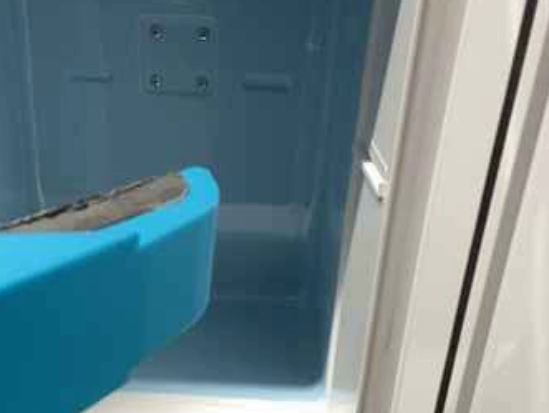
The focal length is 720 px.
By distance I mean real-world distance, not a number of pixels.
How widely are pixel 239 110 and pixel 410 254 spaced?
21.7cm

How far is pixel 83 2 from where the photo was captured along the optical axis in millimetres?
453

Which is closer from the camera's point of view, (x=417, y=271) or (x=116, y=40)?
(x=417, y=271)

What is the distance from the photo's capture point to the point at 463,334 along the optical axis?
26.5 centimetres

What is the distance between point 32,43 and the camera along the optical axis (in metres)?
0.46

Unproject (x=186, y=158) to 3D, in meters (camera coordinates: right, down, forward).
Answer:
(-0.059, -0.032, 0.489)

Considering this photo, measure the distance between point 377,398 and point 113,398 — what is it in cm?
16.6

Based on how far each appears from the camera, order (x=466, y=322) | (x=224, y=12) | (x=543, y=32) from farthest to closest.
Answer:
(x=224, y=12) > (x=466, y=322) > (x=543, y=32)

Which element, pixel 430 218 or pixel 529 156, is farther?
pixel 430 218

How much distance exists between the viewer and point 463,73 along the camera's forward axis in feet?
0.86

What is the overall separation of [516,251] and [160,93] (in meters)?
0.29

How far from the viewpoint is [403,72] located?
0.29 metres

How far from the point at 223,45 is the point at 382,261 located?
220mm

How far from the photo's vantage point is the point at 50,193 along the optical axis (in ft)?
1.61

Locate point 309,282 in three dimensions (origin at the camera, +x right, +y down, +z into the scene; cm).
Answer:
(2.5, 5.4, 51.3)

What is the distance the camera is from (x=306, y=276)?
1.693 ft

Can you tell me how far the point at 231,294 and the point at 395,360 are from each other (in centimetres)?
22.9

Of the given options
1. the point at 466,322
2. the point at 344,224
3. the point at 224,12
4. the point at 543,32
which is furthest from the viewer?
the point at 224,12

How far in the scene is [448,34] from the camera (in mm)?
268

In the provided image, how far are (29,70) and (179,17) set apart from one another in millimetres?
102

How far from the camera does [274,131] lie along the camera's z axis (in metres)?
0.48

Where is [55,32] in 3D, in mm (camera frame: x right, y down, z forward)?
(-137, -108, 458)

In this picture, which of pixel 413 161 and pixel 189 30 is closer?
pixel 413 161
